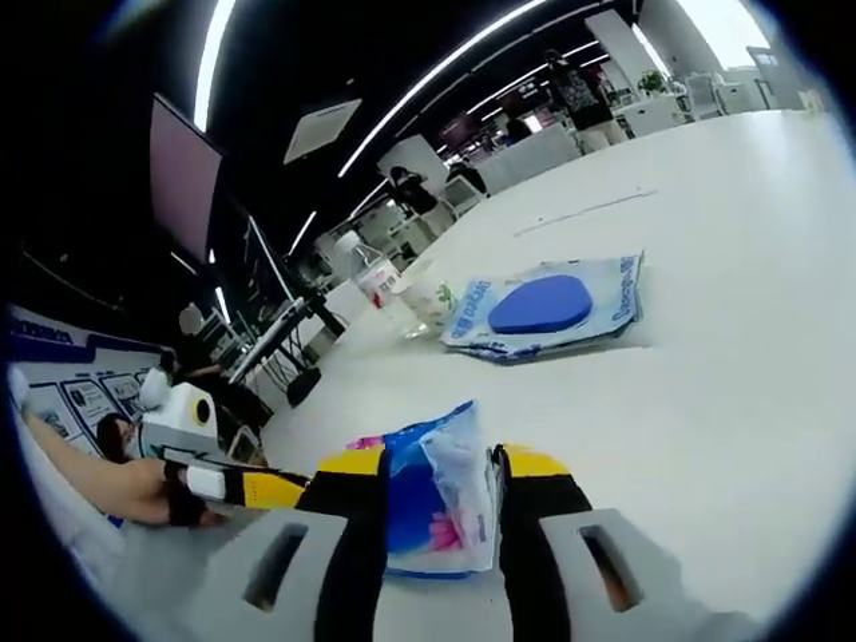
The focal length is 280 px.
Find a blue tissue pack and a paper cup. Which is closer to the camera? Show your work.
Blue tissue pack: pixel (610, 280), depth ~ 21.8 cm
Paper cup: pixel (423, 288), depth ~ 32.4 cm
Compare the depths: 21.8 < 32.4
Answer: blue tissue pack
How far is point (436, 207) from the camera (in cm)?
339.6
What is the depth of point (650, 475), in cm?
9.6
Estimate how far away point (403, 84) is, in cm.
286.5
